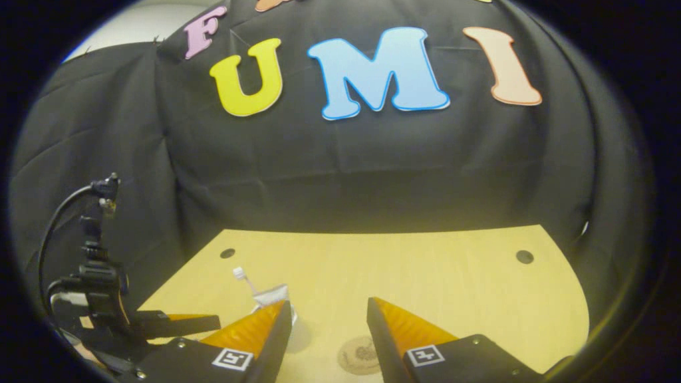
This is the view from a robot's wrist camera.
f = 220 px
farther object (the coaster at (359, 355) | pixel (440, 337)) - the coaster at (359, 355)
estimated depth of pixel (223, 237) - 71 centimetres
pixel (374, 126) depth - 58 centimetres
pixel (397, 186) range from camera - 63 centimetres
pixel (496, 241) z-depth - 46 centimetres
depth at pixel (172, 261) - 72 centimetres
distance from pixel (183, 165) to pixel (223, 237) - 45 centimetres
